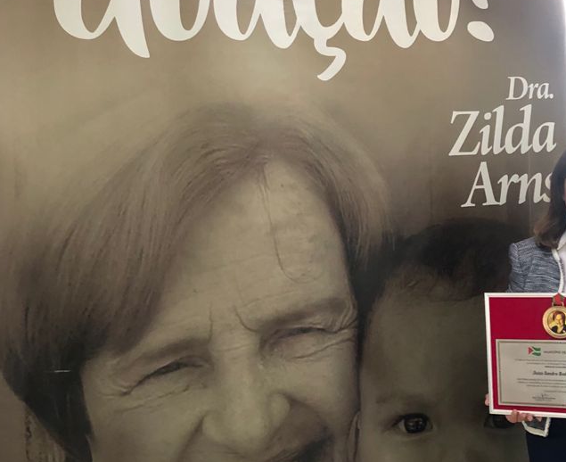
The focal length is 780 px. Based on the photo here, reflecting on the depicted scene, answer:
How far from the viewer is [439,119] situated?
8.26ft

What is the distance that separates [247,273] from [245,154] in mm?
362

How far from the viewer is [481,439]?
2509 mm

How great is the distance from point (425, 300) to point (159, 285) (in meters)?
0.84

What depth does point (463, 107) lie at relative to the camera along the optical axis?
2.53m

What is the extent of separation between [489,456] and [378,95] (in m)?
1.22

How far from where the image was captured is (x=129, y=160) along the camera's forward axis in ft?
7.68

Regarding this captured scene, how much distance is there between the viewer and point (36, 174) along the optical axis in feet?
7.57

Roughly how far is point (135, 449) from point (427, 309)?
98 cm

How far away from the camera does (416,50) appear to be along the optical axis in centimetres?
250

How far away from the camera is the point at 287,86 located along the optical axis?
242cm

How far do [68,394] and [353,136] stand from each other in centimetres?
114

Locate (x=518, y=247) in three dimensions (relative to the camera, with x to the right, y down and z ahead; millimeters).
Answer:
(675, 48, 2193)

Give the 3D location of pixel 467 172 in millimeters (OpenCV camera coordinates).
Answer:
(611, -193, 2534)

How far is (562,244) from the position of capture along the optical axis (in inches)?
82.1

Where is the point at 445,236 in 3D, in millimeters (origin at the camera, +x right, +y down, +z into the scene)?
(528, 19, 2504)

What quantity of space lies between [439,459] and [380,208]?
824 mm

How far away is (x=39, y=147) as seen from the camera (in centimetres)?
231
